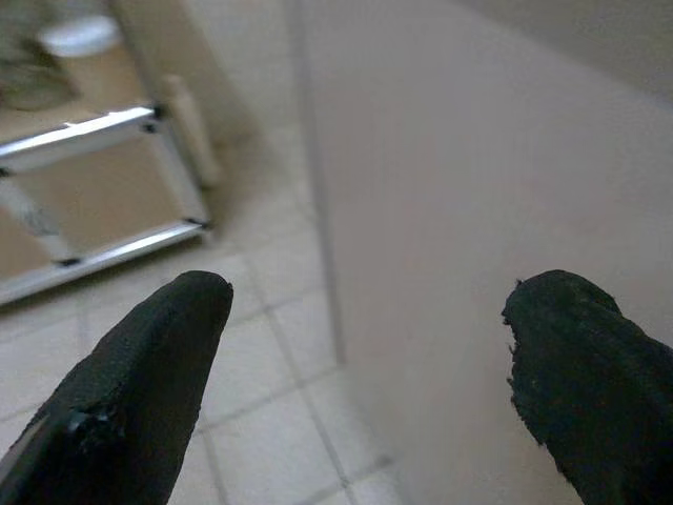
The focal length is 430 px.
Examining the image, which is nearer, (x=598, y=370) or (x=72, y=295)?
(x=598, y=370)

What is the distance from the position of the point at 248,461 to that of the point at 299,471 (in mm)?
91

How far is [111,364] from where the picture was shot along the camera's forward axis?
0.205 ft

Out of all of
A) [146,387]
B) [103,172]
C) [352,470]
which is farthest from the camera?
[103,172]

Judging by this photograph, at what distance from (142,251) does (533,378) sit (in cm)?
100.1

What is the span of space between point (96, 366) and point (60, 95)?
97.4 centimetres

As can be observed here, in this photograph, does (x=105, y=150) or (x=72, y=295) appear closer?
(x=105, y=150)

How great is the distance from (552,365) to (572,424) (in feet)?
0.035

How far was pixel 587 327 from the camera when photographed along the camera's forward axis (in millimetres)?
74

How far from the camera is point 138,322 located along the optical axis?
72 mm

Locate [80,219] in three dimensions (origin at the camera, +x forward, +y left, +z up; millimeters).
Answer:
(873, 525, 58)

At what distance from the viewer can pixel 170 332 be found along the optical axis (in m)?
0.073

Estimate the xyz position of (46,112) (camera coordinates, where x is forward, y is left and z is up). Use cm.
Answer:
(82.1, 55.9, 26.1)

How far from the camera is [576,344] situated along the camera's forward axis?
0.075 meters

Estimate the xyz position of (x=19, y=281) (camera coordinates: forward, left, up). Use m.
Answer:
(0.905, 0.674, -0.071)

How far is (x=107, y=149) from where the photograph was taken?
81.3cm

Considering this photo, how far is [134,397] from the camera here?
0.061m

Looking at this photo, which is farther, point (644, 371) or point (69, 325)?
point (69, 325)

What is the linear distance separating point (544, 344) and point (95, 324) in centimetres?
102.9

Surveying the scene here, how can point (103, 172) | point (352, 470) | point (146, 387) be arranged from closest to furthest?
1. point (146, 387)
2. point (352, 470)
3. point (103, 172)

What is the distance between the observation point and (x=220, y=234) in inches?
42.68

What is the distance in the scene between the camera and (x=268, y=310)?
3.038 ft

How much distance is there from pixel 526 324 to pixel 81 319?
1.053 metres
